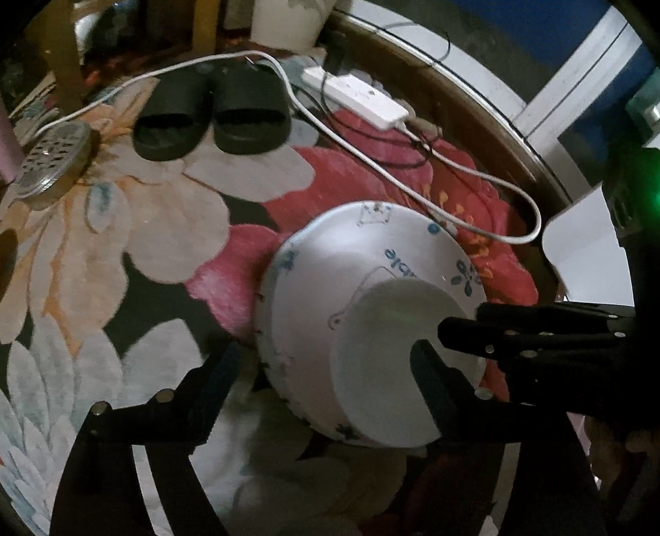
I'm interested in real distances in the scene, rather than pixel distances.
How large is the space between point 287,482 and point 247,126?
0.36m

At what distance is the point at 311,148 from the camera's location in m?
0.30

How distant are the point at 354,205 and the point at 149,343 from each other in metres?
0.20

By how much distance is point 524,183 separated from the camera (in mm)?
382

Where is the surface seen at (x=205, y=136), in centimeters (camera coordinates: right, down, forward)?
(-15.2, -16.3, 26.6)

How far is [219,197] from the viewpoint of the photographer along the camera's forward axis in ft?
0.78

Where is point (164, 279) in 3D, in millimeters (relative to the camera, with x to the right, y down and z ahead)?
(-142, 9, 192)

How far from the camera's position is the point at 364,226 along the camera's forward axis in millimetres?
215

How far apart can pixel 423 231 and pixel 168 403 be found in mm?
220

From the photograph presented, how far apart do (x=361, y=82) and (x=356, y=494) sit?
572 millimetres

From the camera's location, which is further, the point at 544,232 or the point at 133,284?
the point at 544,232

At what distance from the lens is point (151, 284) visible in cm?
18.7

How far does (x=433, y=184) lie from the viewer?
1.142 ft

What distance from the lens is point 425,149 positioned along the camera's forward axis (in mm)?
379

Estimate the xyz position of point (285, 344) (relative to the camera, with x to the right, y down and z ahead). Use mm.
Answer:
(-28, 48, 158)

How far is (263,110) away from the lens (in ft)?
0.85

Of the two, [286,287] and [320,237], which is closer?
[286,287]

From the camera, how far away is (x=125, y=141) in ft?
0.76

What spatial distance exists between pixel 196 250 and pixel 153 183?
0.341ft

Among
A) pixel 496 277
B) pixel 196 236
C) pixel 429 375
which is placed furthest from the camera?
pixel 496 277

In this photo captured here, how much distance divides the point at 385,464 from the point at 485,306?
0.512 ft

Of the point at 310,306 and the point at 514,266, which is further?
the point at 514,266

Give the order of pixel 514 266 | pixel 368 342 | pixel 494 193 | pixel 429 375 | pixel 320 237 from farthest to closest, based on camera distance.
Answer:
pixel 494 193, pixel 514 266, pixel 320 237, pixel 368 342, pixel 429 375
